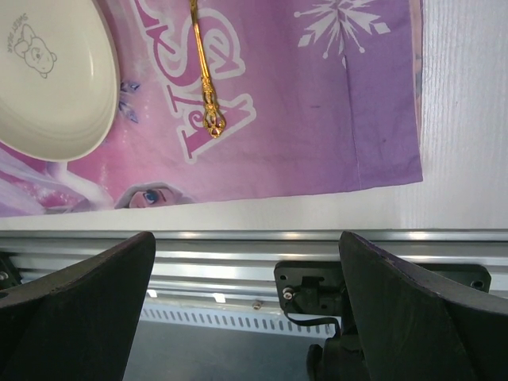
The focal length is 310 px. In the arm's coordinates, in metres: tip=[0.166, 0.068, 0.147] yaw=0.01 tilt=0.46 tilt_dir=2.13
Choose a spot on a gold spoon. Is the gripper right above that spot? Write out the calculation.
Gold spoon: pixel (214, 122)
Spot straight below the gripper: (287, 145)
Offset right in the picture ≈ -0.065 m
Offset up in the picture ≈ 0.015 m
Picture right, in the arm's axes = (cos(yaw), sin(yaw)) = (cos(0.01), sin(0.01)) = (1.000, 0.010)
Picture up, in the arm's axes = (-sin(yaw), cos(yaw)) = (-0.010, 1.000)
Move = offset right · picture right + offset up · picture up = -0.065 · (1.000, 0.010) + 0.015 · (-0.010, 1.000) = (-0.065, 0.014) m
Goal = tip + move = (0.166, 0.068) + (-0.065, 0.014) = (0.101, 0.082) m
Length of the move = √((-0.065)² + 0.014²) = 0.066 m
Lined up (within 0.02 m)? 0.066 ≥ 0.02, so no
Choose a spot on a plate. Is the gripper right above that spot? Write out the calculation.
Plate: pixel (59, 63)
Spot straight below the gripper: (287, 145)
Offset right in the picture ≈ -0.208 m
Offset up in the picture ≈ 0.060 m
Picture right, in the arm's axes = (cos(yaw), sin(yaw)) = (cos(0.01), sin(0.01)) = (1.000, 0.010)
Picture up, in the arm's axes = (-sin(yaw), cos(yaw)) = (-0.010, 1.000)
Move = offset right · picture right + offset up · picture up = -0.208 · (1.000, 0.010) + 0.060 · (-0.010, 1.000) = (-0.209, 0.058) m
Goal = tip + move = (0.166, 0.068) + (-0.209, 0.058) = (-0.043, 0.126) m
Length of the move = √((-0.209)² + 0.058²) = 0.217 m
Lined up (within 0.02 m)? 0.217 ≥ 0.02, so no
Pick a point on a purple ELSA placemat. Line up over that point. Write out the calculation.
Purple ELSA placemat: pixel (316, 77)
Spot straight below the gripper: (287, 145)
Offset right in the picture ≈ 0.019 m
Offset up in the picture ≈ 0.056 m
Picture right, in the arm's axes = (cos(yaw), sin(yaw)) = (cos(0.01), sin(0.01)) = (1.000, 0.010)
Picture up, in the arm's axes = (-sin(yaw), cos(yaw)) = (-0.010, 1.000)
Move = offset right · picture right + offset up · picture up = 0.019 · (1.000, 0.010) + 0.056 · (-0.010, 1.000) = (0.018, 0.056) m
Goal = tip + move = (0.166, 0.068) + (0.018, 0.056) = (0.184, 0.124) m
Length of the move = √(0.018² + 0.056²) = 0.059 m
Lined up to begin with (within 0.02 m)? 0.059 ≥ 0.02, so no
